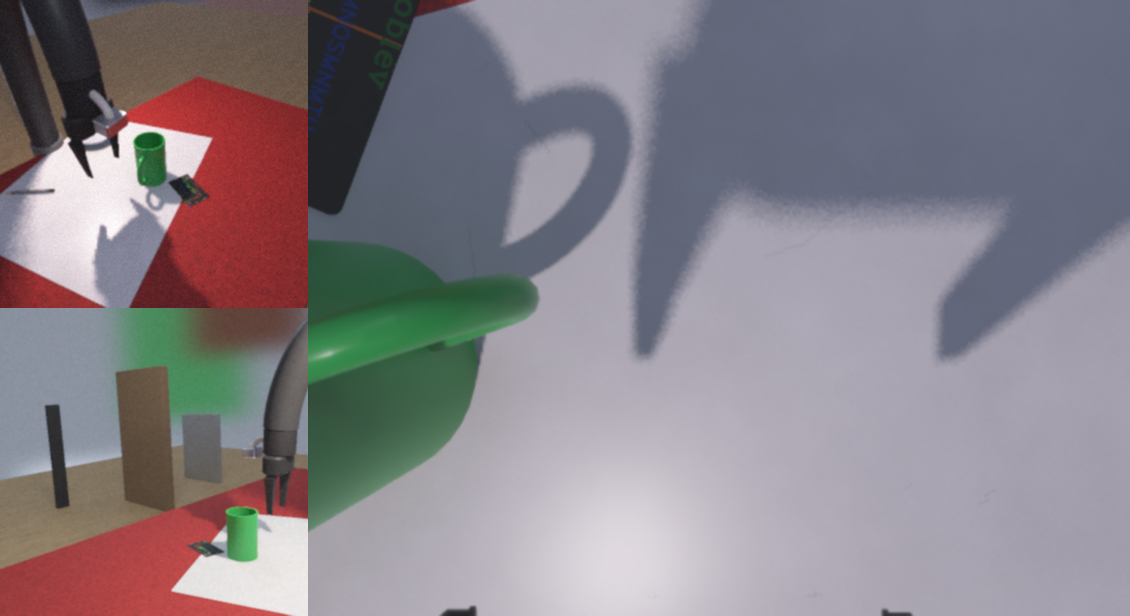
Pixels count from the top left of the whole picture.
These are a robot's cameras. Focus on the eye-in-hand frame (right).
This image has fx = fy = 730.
Operator: How far away does pixel (866, 447) sit from the point where this was shot?
(A) 205 mm
(B) 311 mm
Robot: (A) 205 mm
Operator: What's the distance to pixel (399, 103) from the camera position?
(A) 140 mm
(B) 206 mm
Robot: (B) 206 mm
Operator: Camera-to-pixel (1115, 314) range?
(A) 20 mm
(B) 43 mm
(C) 93 mm
(D) 199 mm
Robot: (D) 199 mm
Operator: Tell me the distance from the viewpoint to pixel (322, 305).
(A) 311 mm
(B) 146 mm
(C) 663 mm
(D) 68 mm
Robot: (B) 146 mm
Operator: Pixel (337, 303) vs pixel (628, 1), which is nearer the lens?
(A) pixel (628, 1)
(B) pixel (337, 303)
Robot: (B) pixel (337, 303)
Operator: How far away does pixel (946, 593) sit from the point where this was shot?
(A) 320 mm
(B) 206 mm
Robot: (B) 206 mm
